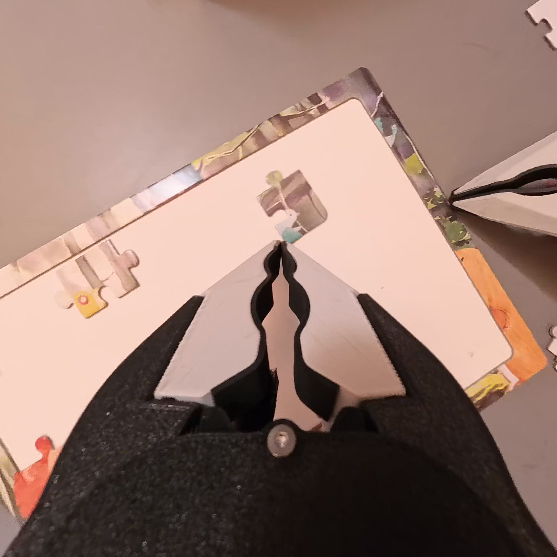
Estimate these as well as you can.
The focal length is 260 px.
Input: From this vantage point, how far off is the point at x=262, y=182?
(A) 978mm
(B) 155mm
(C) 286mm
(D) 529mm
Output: B
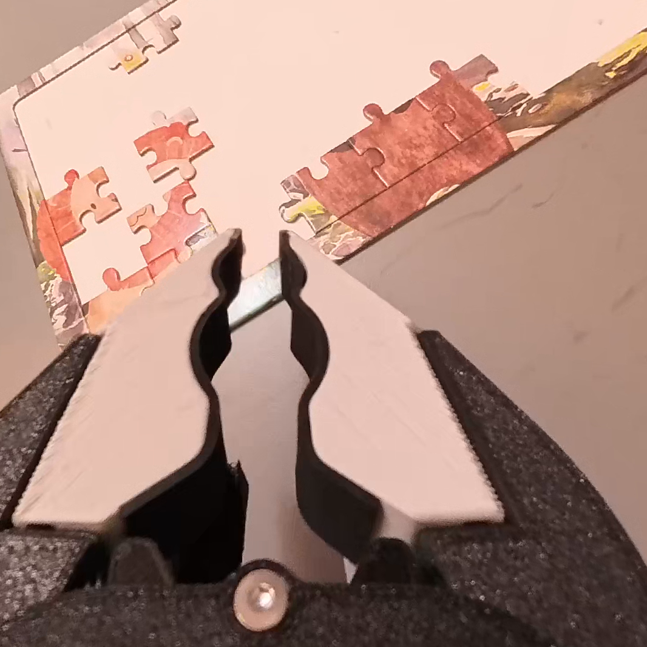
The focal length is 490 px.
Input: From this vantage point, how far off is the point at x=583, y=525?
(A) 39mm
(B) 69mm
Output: B
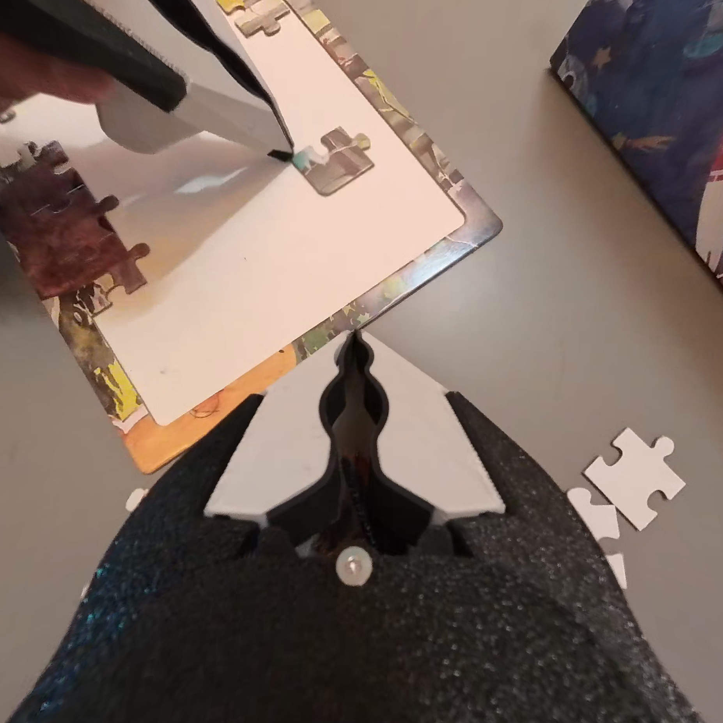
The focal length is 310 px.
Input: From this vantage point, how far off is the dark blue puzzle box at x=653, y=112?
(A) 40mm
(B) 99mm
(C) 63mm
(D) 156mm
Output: D
